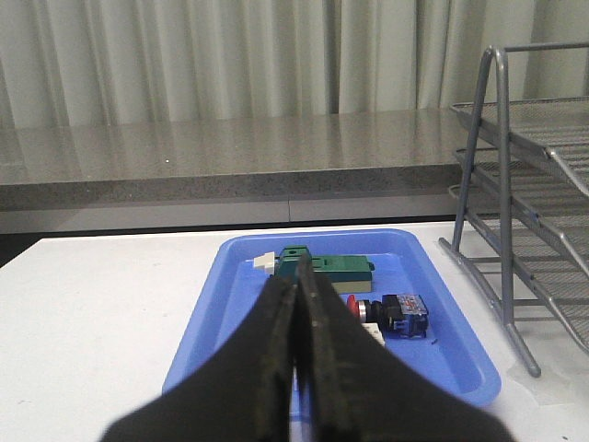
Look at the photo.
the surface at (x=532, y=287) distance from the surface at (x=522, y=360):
7 cm
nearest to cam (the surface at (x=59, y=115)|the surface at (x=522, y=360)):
the surface at (x=522, y=360)
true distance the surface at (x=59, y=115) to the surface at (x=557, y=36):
134 cm
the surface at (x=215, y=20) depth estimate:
117 cm
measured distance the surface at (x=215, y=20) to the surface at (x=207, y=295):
89 cm
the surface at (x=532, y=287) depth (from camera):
39 cm
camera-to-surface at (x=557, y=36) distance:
115 cm
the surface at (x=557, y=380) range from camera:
38 cm
